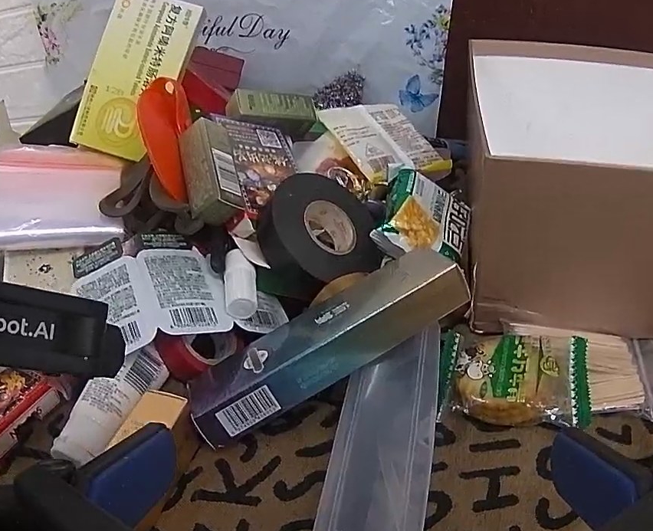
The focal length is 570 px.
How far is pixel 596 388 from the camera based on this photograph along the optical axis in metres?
0.268

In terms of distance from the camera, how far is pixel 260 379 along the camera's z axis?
254 millimetres

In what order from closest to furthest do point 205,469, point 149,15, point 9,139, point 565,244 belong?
point 205,469 < point 565,244 < point 149,15 < point 9,139

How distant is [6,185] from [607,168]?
0.353 meters

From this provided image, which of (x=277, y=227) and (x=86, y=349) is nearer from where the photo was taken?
(x=86, y=349)

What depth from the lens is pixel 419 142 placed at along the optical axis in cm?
41.0

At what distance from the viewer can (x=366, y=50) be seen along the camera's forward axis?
518mm

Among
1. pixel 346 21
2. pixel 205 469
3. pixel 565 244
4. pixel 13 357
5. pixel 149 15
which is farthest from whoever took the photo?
pixel 346 21

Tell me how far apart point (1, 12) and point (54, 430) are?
1.928 ft

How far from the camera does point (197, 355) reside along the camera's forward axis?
0.948ft

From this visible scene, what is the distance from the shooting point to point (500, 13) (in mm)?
470

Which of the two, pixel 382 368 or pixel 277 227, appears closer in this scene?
pixel 382 368

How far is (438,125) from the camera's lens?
0.542m

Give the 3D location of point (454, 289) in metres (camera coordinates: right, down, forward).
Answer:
(0.061, 0.011, 0.268)

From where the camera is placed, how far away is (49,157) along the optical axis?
35.7cm

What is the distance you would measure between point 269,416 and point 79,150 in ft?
0.798

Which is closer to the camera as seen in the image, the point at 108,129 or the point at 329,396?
the point at 329,396

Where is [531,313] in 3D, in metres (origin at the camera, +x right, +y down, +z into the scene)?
(0.118, 0.027, 0.315)

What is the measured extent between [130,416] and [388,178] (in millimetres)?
209

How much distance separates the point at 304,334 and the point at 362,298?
33 millimetres

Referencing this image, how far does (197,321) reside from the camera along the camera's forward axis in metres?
0.286

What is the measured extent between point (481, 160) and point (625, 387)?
14.1 cm

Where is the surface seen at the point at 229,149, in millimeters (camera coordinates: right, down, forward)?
(-59, -70, 336)
